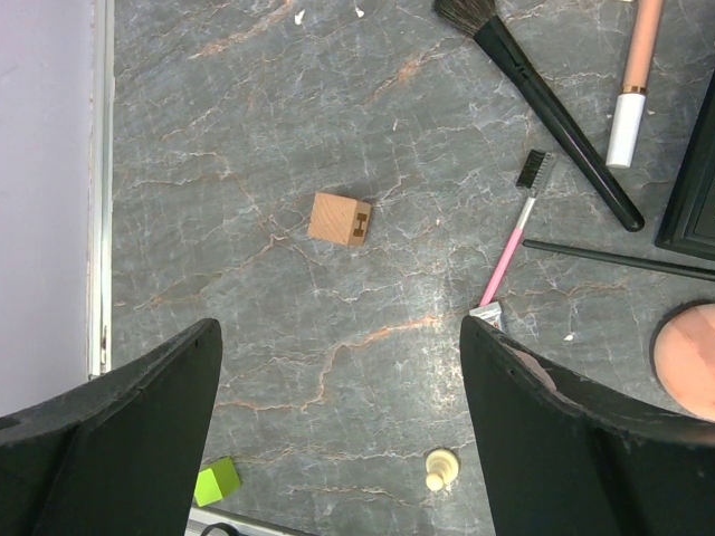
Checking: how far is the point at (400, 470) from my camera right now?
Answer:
13.0 in.
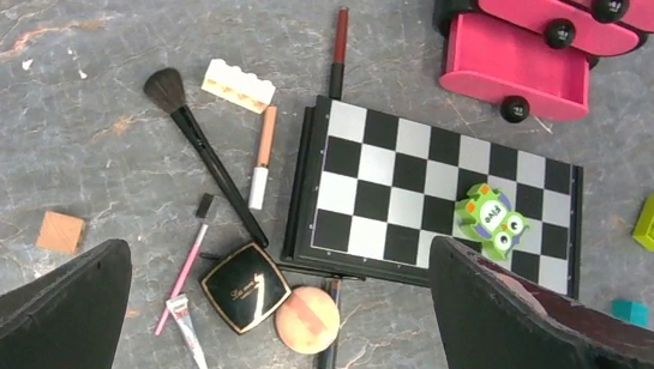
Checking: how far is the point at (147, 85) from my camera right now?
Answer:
18.1 in.
